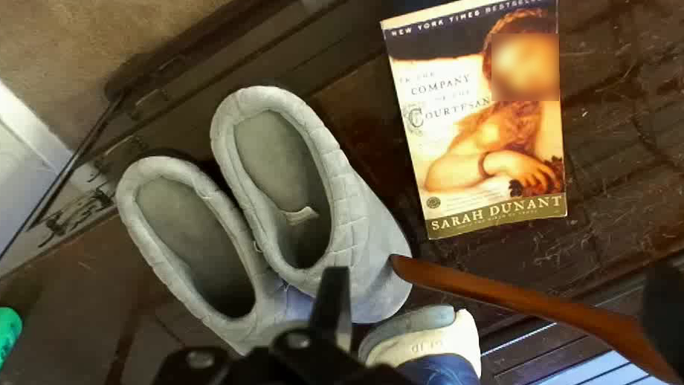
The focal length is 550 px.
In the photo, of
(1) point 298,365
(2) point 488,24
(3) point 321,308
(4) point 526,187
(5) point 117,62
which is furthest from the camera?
(5) point 117,62

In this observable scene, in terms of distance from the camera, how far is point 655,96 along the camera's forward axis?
38.0 centimetres

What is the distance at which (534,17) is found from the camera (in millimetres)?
348

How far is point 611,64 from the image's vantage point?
367mm

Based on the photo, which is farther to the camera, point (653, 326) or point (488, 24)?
point (488, 24)

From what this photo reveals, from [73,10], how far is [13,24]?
0.326 feet

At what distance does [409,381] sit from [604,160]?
371 mm

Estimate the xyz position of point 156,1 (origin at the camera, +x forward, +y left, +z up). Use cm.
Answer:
(93.8, 29.8, 31.0)

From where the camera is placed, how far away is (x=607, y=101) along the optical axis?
0.380 metres

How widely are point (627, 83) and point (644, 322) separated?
0.915 ft

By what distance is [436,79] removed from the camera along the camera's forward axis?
1.202 feet

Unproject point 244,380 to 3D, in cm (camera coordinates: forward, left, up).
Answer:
(11.1, 2.0, -3.8)

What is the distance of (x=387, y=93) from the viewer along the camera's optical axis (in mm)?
381

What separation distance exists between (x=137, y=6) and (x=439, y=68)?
28.84 inches

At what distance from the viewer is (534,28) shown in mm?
351

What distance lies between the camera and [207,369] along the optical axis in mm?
105

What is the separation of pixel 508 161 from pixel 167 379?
1.100ft

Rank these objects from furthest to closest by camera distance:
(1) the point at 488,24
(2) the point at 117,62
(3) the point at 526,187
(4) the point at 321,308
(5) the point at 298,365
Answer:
(2) the point at 117,62 → (3) the point at 526,187 → (1) the point at 488,24 → (4) the point at 321,308 → (5) the point at 298,365

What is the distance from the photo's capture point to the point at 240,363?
0.116 meters

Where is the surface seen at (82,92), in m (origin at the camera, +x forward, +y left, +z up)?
(1.006, 0.446, 0.172)

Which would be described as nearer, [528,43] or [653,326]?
[653,326]

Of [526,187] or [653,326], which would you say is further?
[526,187]
